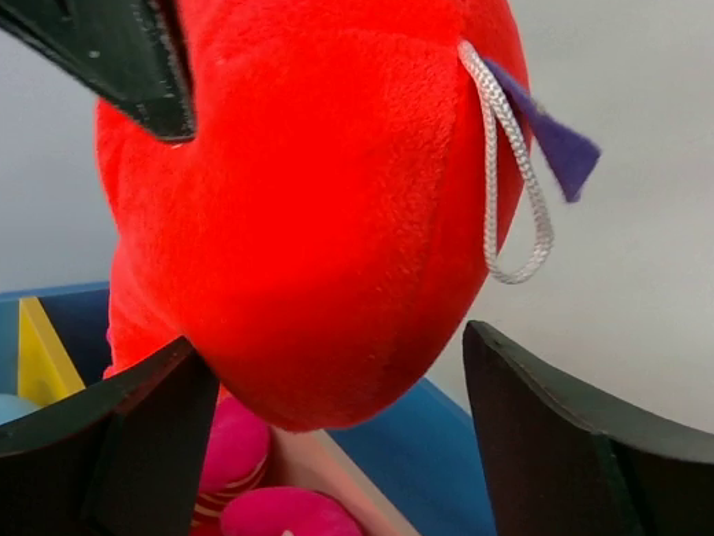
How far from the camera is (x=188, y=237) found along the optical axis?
4.54 inches

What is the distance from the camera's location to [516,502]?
10.5 centimetres

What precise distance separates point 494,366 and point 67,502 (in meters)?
0.09

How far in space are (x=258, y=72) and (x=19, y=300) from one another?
1.311 feet

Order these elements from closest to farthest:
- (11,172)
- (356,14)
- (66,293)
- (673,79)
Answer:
(356,14) → (673,79) → (66,293) → (11,172)

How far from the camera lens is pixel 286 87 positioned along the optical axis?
4.14 inches

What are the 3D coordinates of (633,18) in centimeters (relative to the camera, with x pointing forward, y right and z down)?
(33.8, 17.3, -15.6)

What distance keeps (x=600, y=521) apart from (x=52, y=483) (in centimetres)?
7.0

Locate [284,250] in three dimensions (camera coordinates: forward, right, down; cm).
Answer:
(10.9, -1.5, -0.3)

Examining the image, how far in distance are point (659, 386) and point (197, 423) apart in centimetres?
32.5

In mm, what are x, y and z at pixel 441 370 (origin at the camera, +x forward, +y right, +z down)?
(473, 74, 90)

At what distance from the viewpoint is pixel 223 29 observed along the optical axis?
10.8 cm

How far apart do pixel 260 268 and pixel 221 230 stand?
1.2 centimetres

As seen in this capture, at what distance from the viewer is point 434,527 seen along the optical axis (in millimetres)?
476

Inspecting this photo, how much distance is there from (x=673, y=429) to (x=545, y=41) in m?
0.36

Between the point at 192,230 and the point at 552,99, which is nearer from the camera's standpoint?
the point at 192,230

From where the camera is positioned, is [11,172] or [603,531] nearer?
[603,531]

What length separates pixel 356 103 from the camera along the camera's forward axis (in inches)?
4.07

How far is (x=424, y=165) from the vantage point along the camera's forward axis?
103mm

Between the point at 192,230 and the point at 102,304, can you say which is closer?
the point at 192,230

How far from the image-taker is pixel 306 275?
109 millimetres

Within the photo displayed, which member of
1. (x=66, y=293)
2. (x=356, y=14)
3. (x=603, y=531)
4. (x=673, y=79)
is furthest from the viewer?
(x=66, y=293)

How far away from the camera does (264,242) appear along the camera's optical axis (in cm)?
10.9
